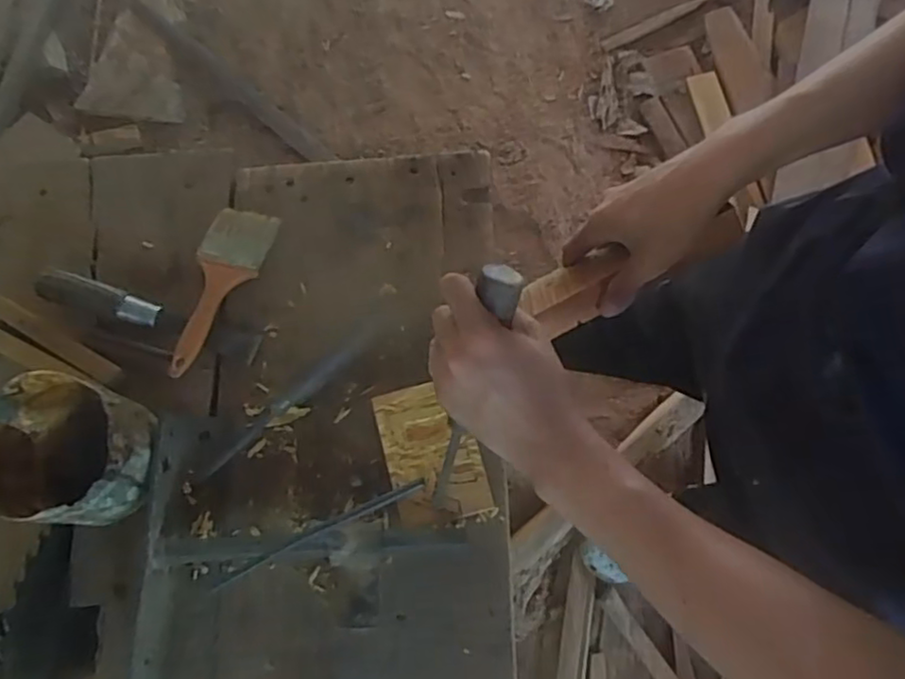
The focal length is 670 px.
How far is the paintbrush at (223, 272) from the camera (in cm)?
68.0
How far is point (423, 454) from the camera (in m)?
0.601
